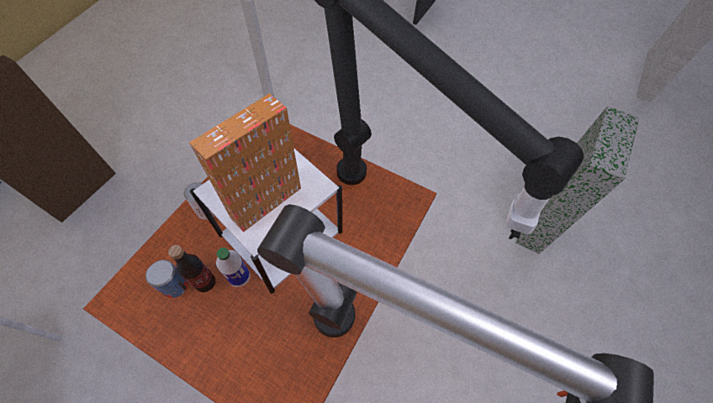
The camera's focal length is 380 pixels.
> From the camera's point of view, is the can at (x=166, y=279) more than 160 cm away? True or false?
False.
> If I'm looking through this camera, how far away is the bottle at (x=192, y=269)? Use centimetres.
96.3 cm from the camera.
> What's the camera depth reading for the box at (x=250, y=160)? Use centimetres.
Roughly 74.7 cm from the viewpoint.
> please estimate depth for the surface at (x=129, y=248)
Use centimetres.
210.7 cm from the camera.
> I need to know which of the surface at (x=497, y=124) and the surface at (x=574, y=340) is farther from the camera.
The surface at (x=574, y=340), I'd say.
